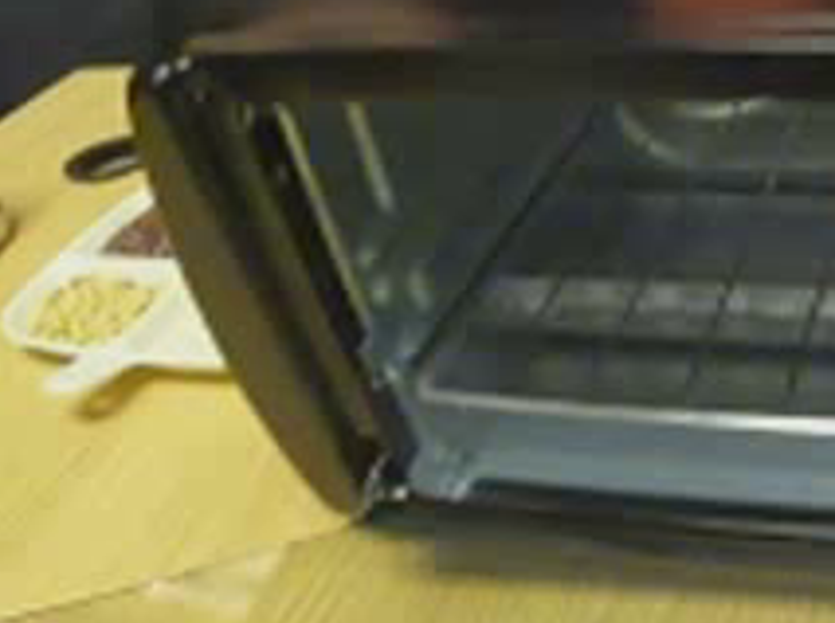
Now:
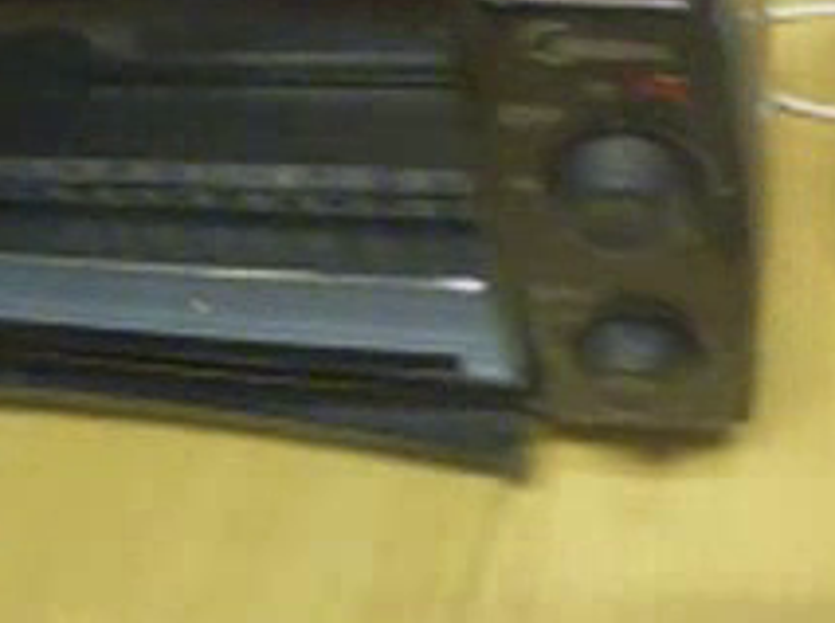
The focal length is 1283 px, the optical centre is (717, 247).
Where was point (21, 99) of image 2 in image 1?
[579, 197]
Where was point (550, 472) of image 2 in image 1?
out of view
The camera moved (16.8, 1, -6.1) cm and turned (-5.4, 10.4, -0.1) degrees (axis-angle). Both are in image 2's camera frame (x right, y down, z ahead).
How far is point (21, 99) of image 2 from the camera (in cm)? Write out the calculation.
In image 1: (579, 197)
Lens distortion: too large to triangulate
Depth ≈ 48.6 cm
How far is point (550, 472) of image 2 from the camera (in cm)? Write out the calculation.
In image 1: out of view, so can't triangulate
Depth ≈ 37.3 cm
